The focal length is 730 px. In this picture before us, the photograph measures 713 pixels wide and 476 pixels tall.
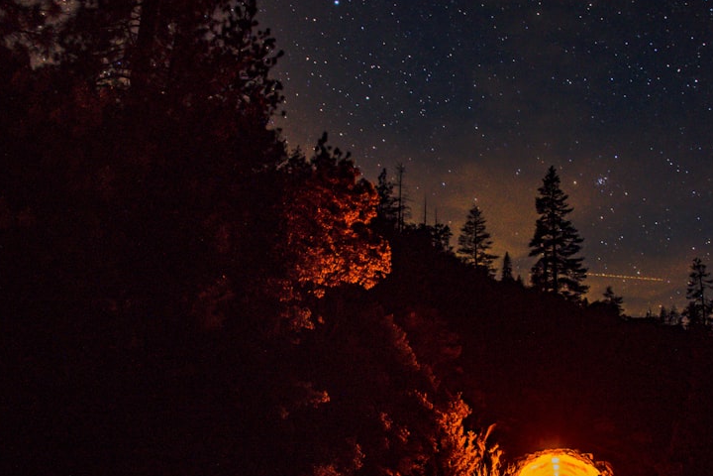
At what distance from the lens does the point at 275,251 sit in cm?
1995

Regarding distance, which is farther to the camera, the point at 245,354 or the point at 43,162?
the point at 245,354

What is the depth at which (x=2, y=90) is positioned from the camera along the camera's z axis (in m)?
13.2

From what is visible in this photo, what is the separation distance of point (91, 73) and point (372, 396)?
14.6 meters

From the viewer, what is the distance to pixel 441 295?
60620 millimetres

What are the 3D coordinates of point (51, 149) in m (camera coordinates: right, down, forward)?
(-5.43, -1.58, 13.26)

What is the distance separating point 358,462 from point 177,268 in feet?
31.0

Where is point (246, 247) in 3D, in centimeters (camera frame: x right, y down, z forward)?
(-288, 25, 1917)

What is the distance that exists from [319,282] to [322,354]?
3.09 m

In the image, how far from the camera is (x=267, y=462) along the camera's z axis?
19048mm

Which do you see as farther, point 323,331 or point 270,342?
point 323,331

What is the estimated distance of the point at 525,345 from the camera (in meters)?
54.0

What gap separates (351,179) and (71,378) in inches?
443

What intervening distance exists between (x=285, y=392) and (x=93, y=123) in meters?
8.28

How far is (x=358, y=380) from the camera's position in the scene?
24.7 metres

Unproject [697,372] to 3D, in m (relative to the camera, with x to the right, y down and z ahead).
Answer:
(22.08, 8.68, 46.54)

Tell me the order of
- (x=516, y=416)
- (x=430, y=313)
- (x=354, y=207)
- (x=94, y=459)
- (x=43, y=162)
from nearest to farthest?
1. (x=43, y=162)
2. (x=94, y=459)
3. (x=354, y=207)
4. (x=430, y=313)
5. (x=516, y=416)

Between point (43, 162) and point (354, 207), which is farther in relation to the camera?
point (354, 207)

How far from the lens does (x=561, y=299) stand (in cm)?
7112

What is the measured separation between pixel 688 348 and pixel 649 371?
178 inches

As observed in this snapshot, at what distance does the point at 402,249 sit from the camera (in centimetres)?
5653

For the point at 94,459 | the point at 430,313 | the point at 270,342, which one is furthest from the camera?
the point at 430,313

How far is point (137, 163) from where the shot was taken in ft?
48.9
